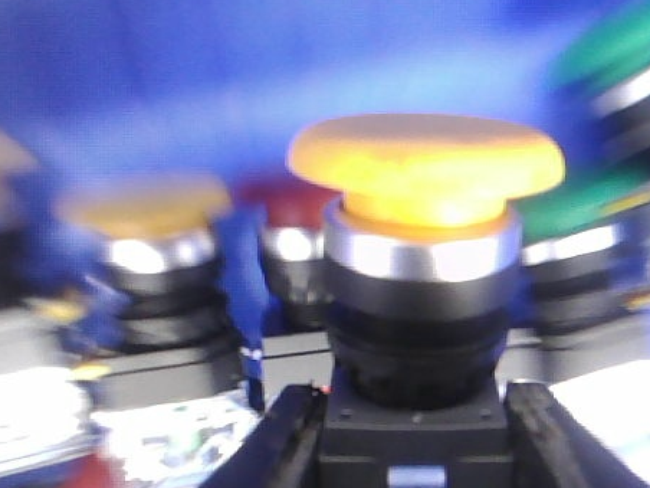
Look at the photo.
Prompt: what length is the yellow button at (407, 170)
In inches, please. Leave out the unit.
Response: 1.6

